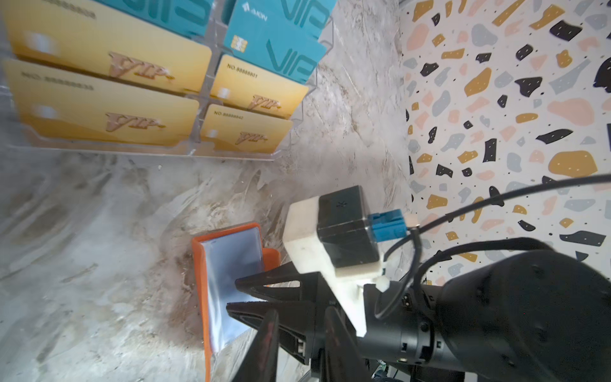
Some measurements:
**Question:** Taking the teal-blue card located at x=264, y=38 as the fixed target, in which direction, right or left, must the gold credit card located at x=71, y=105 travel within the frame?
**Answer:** Right.

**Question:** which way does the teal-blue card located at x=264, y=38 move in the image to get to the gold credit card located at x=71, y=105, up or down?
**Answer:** Down.

